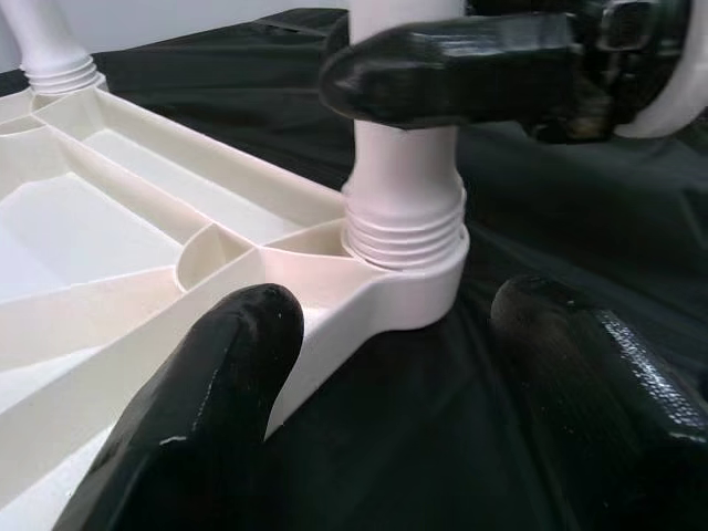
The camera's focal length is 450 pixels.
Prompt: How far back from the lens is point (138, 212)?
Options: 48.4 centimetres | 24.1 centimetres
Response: 24.1 centimetres

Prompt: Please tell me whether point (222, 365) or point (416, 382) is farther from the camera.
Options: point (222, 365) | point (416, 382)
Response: point (416, 382)

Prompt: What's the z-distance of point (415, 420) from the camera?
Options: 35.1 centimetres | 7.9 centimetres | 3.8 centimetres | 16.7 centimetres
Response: 16.7 centimetres

